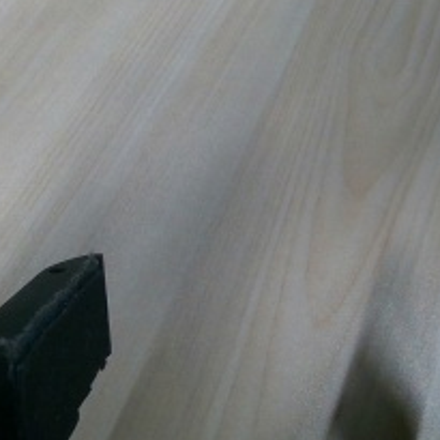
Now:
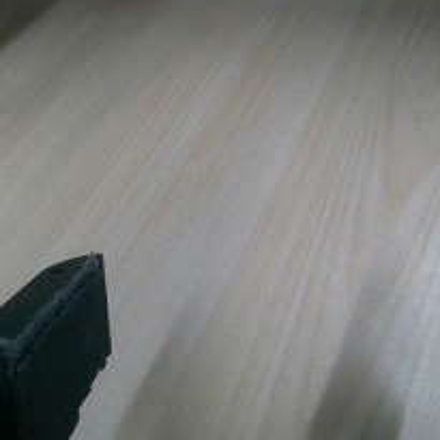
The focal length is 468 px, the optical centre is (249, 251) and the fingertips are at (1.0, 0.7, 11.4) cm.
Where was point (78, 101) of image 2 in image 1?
[21, 106]
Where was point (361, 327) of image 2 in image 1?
[320, 331]
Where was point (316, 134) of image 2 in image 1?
[272, 127]
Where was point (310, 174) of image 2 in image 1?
[266, 171]
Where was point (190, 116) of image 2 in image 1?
[138, 115]
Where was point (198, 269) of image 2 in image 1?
[150, 276]
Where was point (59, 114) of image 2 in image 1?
[1, 121]
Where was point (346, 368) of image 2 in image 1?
[314, 374]
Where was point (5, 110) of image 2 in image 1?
out of view
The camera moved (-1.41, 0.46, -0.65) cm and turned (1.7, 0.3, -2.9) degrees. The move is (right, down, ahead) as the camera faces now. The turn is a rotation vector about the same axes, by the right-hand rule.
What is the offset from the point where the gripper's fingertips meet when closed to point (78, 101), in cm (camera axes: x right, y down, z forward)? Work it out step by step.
Match in image 1: (21, 106)
Lens distortion: small
Corrected for the turn = (21, 106) rotated by (-1.7, -0.3, 2.9) degrees = (27, 109)
Disparity in x = 27 - 78 = -51 px
Pixels from centre = 27 - 249 = -222 px
Depth = (focal length * move right - pixels from centre * move ahead) / disparity = (468 * (-1.41) - (-222) * (-0.65)) / (-51) = (-659.88 - 144.3) / (-51) = -804.18 / (-51) = 15.8 cm
Right of the camera = (x - centre x) * depth / focal length = (78 - 249) * 15.8 / 468 = -5.8 cm
Down from the camera = (y - centre y) * depth / focal length = (101 - 251) * 15.8 / 468 = -5.1 cm
From the fingertips = (right, down, depth) - fingertips = (-5.8, -5.1, 15.8) - (1.0, 0.7, 11.4) = (-6.8, -5.8, 4.4) cm
Would the fingertips close on that exact spot? no
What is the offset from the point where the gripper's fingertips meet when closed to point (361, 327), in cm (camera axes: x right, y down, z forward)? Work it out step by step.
Match in image 1: (320, 331)
Lens distortion: small
Corrected for the turn = (320, 331) rotated by (-1.7, -0.3, 2.9) degrees = (313, 349)
Disparity in x = 313 - 361 = -48 px
Pixels from centre = 313 - 249 = 64 px
Depth = (focal length * move right - pixels from centre * move ahead) / disparity = (468 * (-1.41) - 64 * (-0.65)) / (-48) = (-659.88 - (-41.6)) / (-48) = -618.28 / (-48) = 12.9 cm
Right of the camera = (x - centre x) * depth / focal length = (361 - 249) * 12.9 / 468 = 3.1 cm
Down from the camera = (y - centre y) * depth / focal length = (327 - 251) * 12.9 / 468 = 2.1 cm
From the fingertips = (right, down, depth) - fingertips = (3.1, 2.1, 12.9) - (1.0, 0.7, 11.4) = (2.1, 1.4, 1.5) cm
Would the fingertips close on that exact spot? maybe
